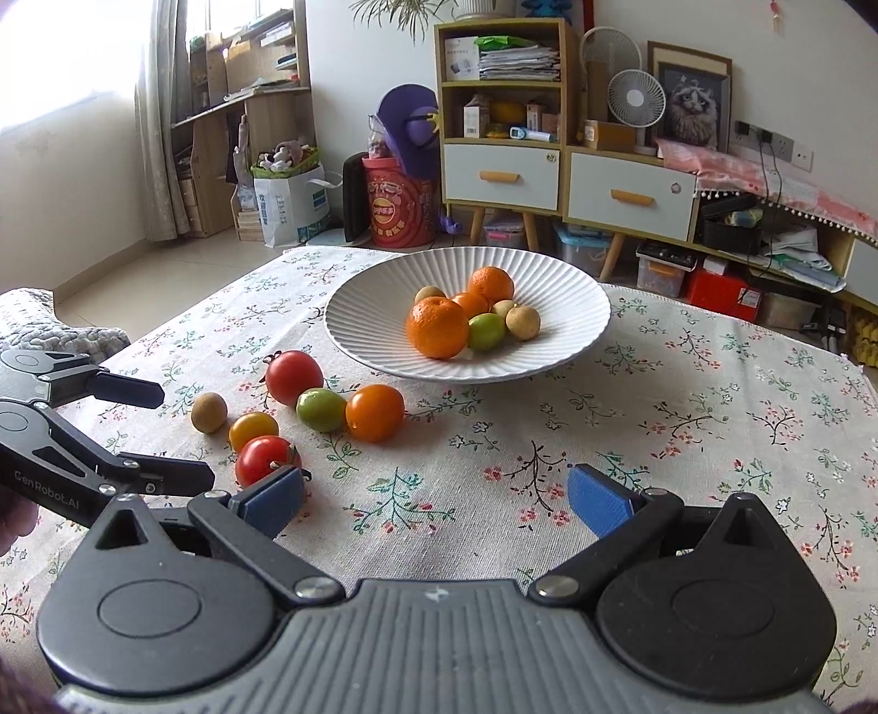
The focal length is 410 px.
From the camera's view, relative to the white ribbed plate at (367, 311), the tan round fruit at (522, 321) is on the right.
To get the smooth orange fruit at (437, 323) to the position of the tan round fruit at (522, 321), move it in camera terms 6 cm right, 0 cm up and 2 cm forward.
